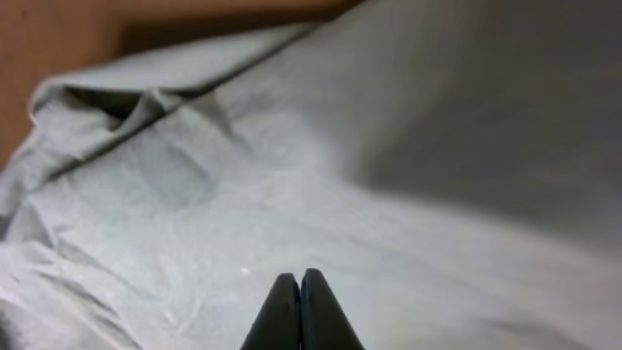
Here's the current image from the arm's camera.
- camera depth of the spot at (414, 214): 16cm
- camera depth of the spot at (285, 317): 7cm
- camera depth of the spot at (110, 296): 22cm
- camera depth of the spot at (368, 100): 15cm
